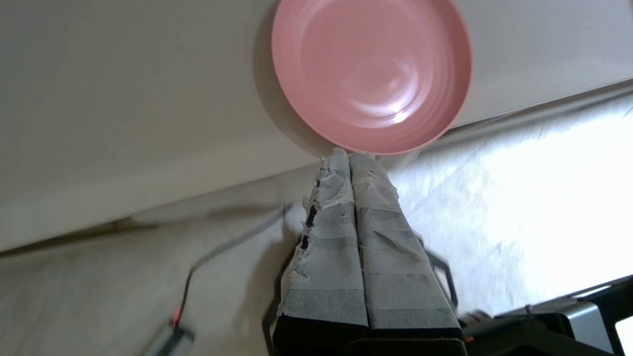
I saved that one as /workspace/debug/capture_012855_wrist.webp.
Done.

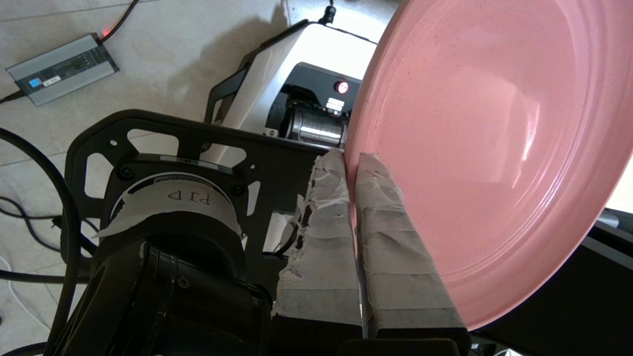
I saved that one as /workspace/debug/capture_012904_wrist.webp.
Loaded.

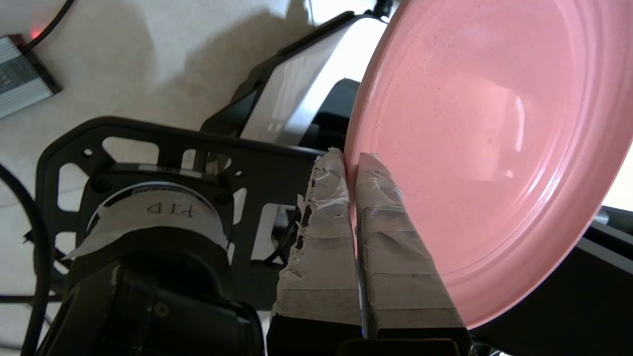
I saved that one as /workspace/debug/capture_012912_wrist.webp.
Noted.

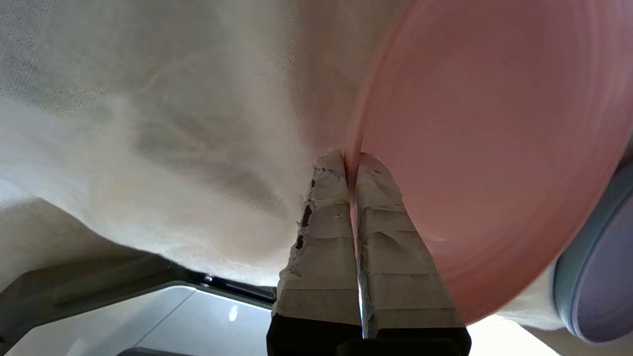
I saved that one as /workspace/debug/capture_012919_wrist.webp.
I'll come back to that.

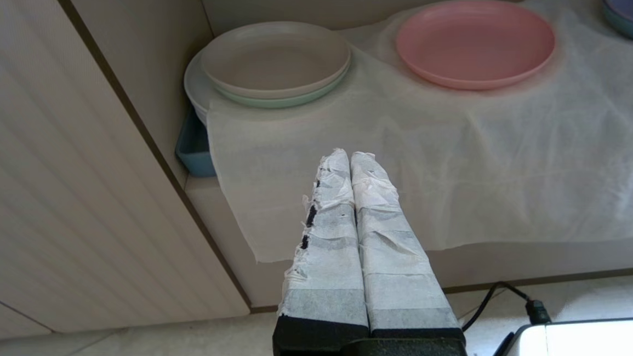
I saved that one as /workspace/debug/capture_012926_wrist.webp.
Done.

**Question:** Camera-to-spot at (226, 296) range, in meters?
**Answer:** 0.653 m.

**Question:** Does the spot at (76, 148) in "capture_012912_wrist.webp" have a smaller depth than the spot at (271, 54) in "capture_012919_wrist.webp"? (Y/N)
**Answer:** N.

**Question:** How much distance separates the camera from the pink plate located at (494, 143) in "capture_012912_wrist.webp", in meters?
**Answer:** 0.192 m.

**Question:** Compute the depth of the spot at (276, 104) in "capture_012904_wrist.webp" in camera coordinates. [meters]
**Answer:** 0.873 m.

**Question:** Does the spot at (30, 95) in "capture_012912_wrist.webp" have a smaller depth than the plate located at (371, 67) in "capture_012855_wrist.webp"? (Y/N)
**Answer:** N.

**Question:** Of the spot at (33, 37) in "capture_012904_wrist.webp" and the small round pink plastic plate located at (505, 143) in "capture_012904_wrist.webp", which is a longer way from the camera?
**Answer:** The spot at (33, 37) in "capture_012904_wrist.webp".

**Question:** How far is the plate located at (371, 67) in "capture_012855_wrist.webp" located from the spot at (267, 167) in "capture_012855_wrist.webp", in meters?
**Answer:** 0.152 m.

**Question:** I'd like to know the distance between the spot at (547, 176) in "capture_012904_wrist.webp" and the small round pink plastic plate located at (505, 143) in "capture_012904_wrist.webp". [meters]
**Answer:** 0.042 m.

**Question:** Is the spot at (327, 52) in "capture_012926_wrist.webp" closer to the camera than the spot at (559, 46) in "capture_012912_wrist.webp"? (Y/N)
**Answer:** N.

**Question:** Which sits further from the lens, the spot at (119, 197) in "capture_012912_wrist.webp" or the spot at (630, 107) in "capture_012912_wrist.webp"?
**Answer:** The spot at (119, 197) in "capture_012912_wrist.webp".

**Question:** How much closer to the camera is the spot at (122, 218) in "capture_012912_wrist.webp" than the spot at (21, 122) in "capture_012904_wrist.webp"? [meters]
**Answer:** 0.732 m.

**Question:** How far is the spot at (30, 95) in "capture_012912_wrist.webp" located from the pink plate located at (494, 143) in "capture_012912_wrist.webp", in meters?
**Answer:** 0.688 m.

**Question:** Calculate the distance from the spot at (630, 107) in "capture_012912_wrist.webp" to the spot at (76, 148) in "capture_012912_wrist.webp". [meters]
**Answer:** 0.332 m.

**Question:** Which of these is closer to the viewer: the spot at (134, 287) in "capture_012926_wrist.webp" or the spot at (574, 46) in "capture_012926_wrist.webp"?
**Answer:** The spot at (574, 46) in "capture_012926_wrist.webp".

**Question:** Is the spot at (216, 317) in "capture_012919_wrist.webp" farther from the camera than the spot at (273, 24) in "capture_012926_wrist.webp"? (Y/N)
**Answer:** N.

